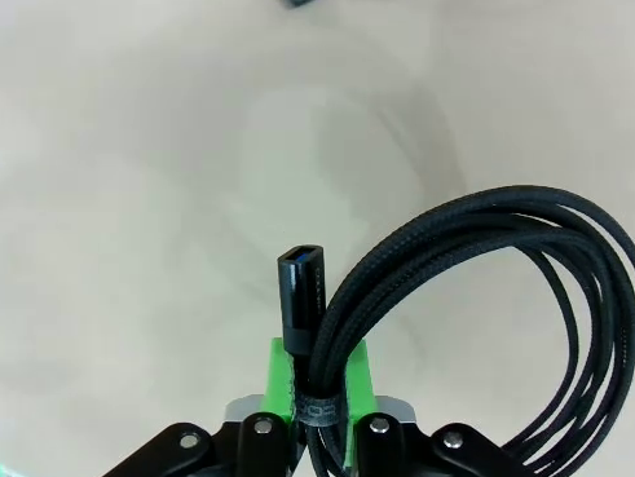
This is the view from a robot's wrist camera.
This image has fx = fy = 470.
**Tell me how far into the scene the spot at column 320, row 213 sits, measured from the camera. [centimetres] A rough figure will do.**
24 cm

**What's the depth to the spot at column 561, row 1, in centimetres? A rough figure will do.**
20 cm

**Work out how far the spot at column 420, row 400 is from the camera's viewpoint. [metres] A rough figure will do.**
0.27 m

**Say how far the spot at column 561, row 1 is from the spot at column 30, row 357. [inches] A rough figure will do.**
16 in

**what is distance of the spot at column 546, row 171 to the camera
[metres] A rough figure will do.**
0.23 m

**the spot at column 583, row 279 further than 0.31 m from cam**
no

